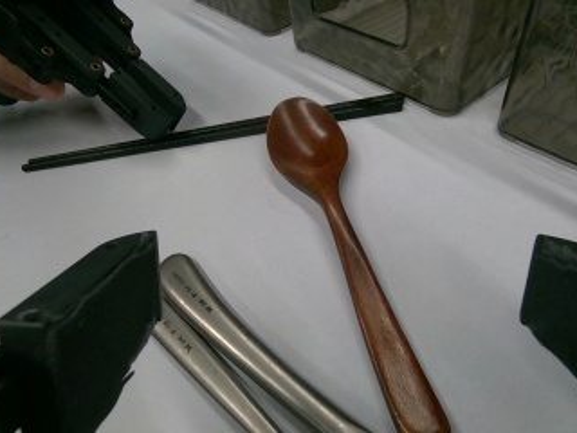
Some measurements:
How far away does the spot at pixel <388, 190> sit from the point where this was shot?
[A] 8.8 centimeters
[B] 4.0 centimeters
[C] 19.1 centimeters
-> C
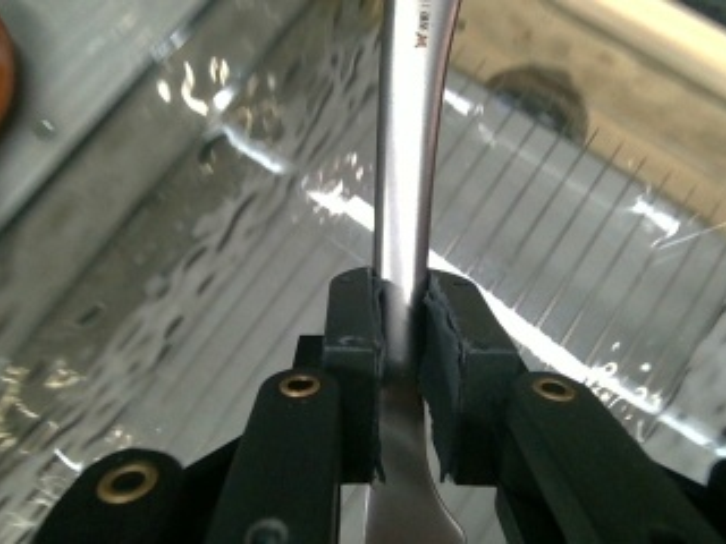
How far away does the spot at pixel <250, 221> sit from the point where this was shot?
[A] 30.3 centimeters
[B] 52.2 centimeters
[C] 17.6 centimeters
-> C
